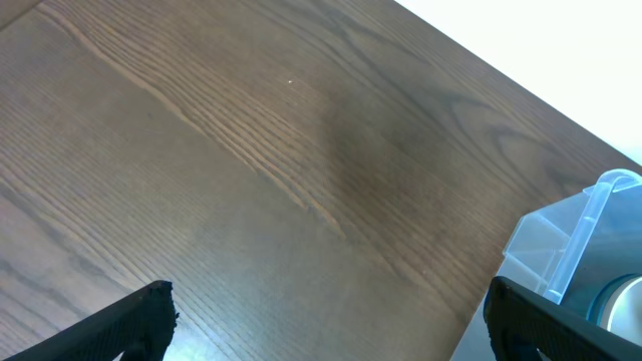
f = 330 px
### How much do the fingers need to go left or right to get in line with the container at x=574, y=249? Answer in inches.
right by 8.7 inches

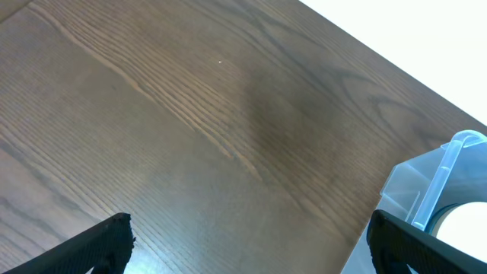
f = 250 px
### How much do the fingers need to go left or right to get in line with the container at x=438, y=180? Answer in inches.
right by 9.0 inches

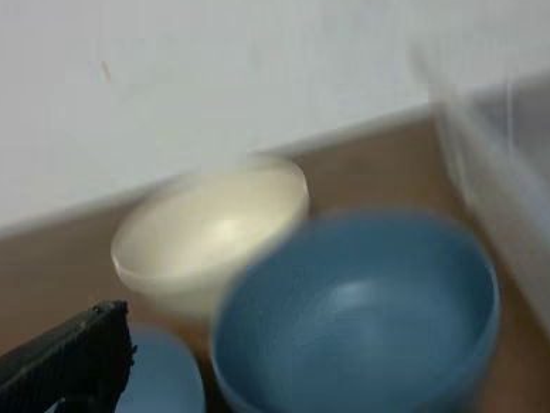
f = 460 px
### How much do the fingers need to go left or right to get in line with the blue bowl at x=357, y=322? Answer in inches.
right by 0.5 inches

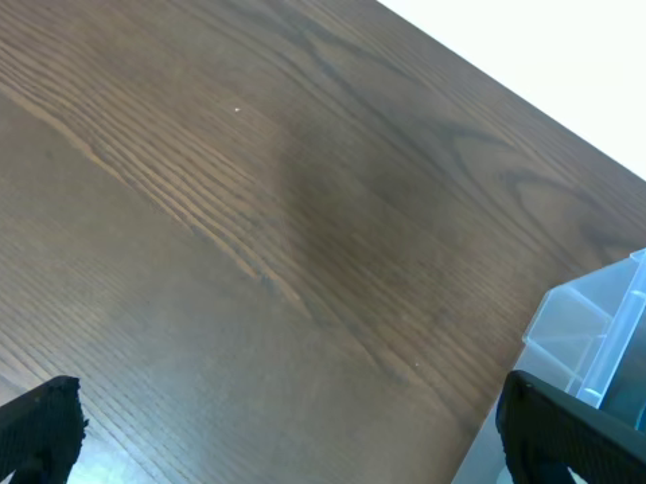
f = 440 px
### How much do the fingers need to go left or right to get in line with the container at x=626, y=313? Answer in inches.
right by 9.2 inches

